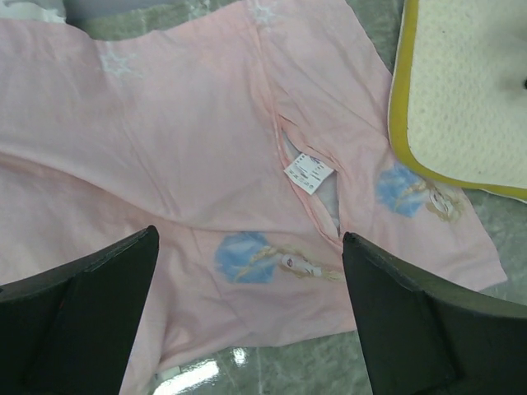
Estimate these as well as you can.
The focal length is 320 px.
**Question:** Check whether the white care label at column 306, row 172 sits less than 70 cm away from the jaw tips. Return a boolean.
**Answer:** true

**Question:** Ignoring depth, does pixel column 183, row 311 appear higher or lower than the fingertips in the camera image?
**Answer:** lower

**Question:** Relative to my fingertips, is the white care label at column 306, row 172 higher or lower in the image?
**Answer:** higher

